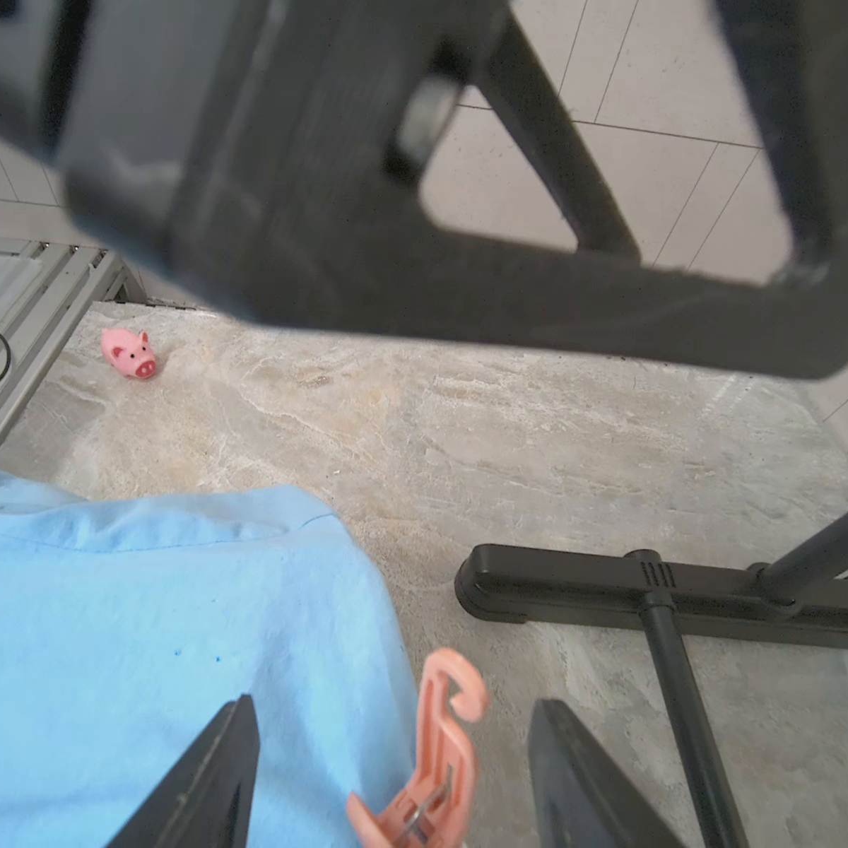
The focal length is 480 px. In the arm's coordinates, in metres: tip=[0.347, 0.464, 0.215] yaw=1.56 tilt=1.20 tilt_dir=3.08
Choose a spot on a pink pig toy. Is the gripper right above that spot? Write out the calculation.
Pink pig toy: at (128, 352)
Where the gripper would land: (337, 836)
Offset right in the image ≈ -0.203 m
Offset up in the image ≈ 0.300 m
Image right, in the arm's axes = (cos(yaw), sin(yaw)) = (cos(1.56), sin(1.56)) = (0.011, 1.000)
Image up, in the arm's axes = (-sin(yaw), cos(yaw)) = (-1.000, 0.011)
Move = offset right × image right + offset up × image up = -0.203 × (0.011, 1.000) + 0.300 × (-1.000, 0.011) = (-0.302, -0.200) m
Target = tip + move = (0.347, 0.464) + (-0.302, -0.200) = (0.045, 0.264) m
Distance to move = √((-0.302)² + (-0.200)²) = 0.362 m
Lined up (within 0.02 m)? 0.362 ≥ 0.02, so no
